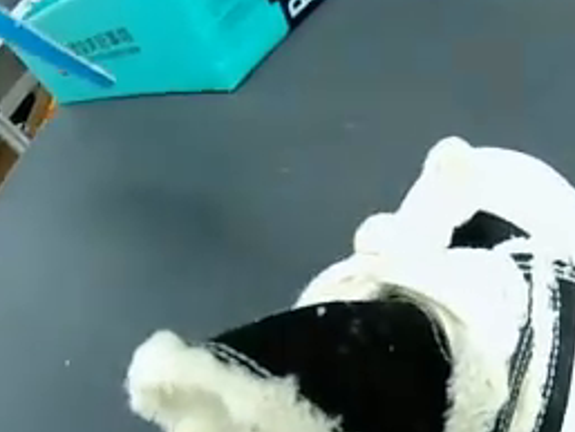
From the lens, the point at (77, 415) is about 28 centimetres away.
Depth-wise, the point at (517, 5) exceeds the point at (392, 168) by 7 centimetres.
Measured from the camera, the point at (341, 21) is 41 centimetres away.
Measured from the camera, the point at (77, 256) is 37 centimetres away.
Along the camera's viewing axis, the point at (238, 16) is 37 centimetres out.
